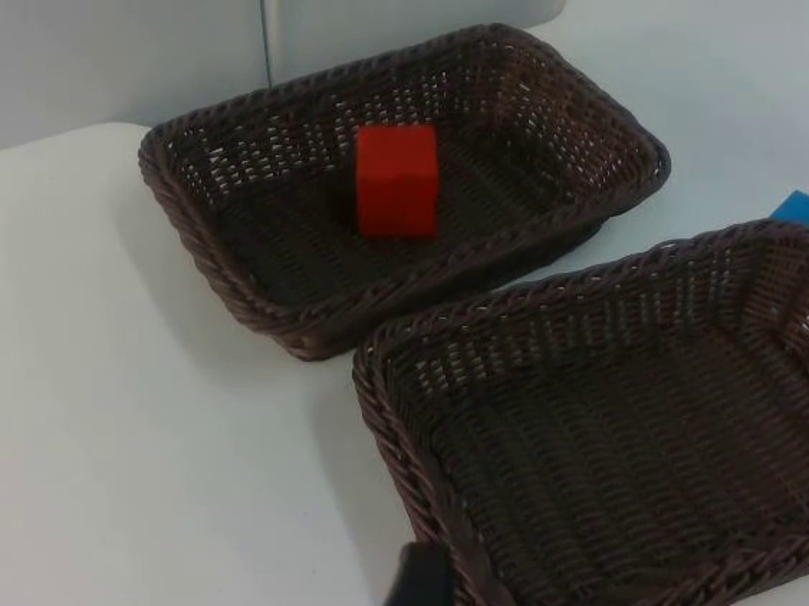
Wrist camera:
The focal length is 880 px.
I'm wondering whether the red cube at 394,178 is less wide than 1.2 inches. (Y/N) N
